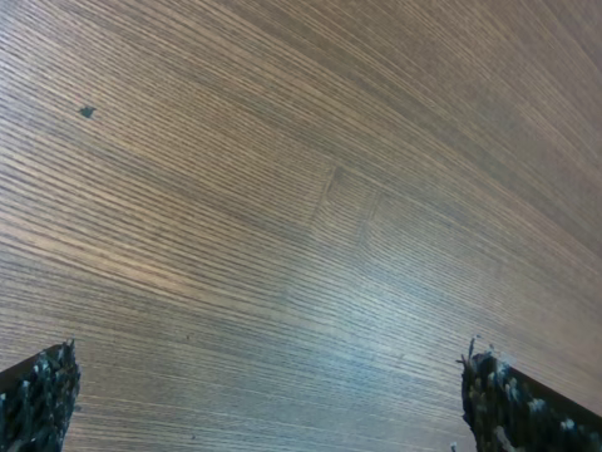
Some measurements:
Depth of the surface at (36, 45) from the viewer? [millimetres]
Looks like 157mm.
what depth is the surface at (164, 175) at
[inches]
Looks like 7.4in.
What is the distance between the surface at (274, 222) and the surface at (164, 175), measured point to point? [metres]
About 0.062m.
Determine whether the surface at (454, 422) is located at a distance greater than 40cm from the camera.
No.
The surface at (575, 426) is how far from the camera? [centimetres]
About 6.6cm from the camera.
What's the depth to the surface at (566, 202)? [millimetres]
It's 349mm away.
